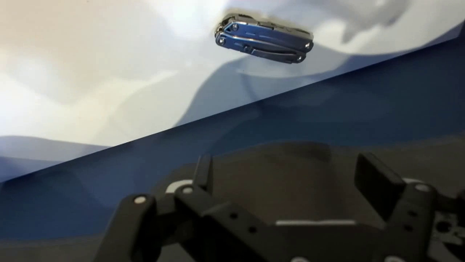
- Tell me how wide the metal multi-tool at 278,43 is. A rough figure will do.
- The metal multi-tool at 278,43 is approximately 4cm in width.
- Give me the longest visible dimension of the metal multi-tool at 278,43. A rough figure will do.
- The longest visible dimension of the metal multi-tool at 278,43 is 10cm.
